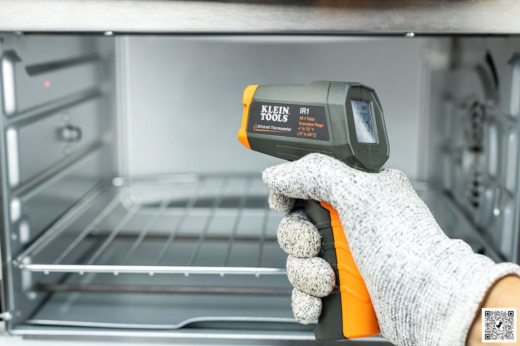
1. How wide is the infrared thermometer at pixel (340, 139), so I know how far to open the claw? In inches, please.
About 3.6 in.
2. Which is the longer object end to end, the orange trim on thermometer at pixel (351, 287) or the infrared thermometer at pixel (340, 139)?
The infrared thermometer.
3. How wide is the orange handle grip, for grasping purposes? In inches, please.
About 1.2 in.
